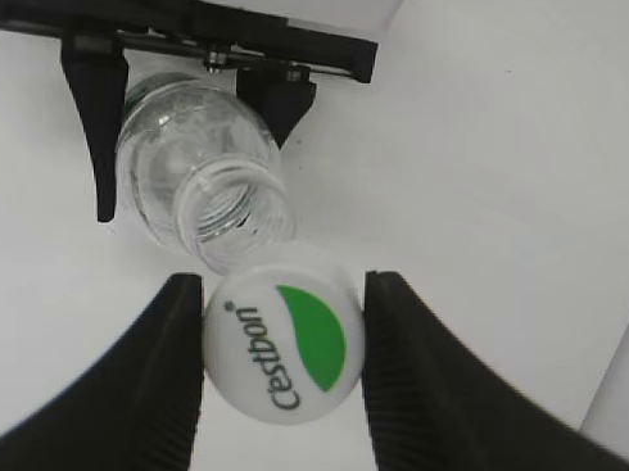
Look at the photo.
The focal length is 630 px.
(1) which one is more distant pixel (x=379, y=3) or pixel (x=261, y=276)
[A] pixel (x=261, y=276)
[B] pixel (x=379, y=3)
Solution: B
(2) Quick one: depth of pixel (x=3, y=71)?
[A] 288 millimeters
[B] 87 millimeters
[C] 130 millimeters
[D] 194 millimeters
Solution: A
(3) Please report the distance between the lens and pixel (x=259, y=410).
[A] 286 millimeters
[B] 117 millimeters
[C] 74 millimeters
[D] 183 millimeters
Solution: B
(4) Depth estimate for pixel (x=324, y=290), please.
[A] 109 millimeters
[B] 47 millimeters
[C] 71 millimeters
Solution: A
